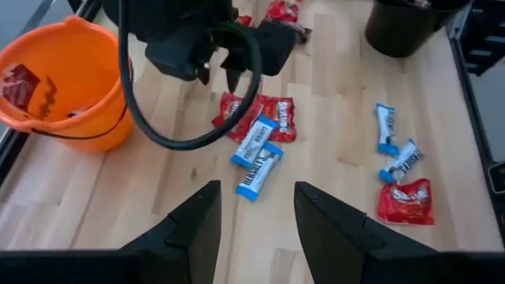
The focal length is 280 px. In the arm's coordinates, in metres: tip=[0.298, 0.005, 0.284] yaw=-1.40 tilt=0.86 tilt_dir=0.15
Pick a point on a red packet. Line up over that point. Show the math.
Red packet: pixel (20, 84)
Going straight down, the gripper lands at: (236, 266)
Offset right in the image: about -0.291 m
Offset up in the image: about 0.212 m
Image right, in the arm's axes = (cos(yaw), sin(yaw)) = (cos(-1.40), sin(-1.40)) = (0.170, -0.985)
Image up, in the arm's axes = (-sin(yaw), cos(yaw)) = (0.985, 0.170)
Move = offset right * image right + offset up * image up = -0.291 * (0.170, -0.985) + 0.212 * (0.985, 0.170) = (0.159, 0.323) m
Goal = tip + move = (0.298, 0.005) + (0.159, 0.323) = (0.457, 0.328) m
Distance to move = sqrt(0.159^2 + 0.323^2) = 0.360 m
Lined up already (within 0.02 m)? 0.360 >= 0.02, so no
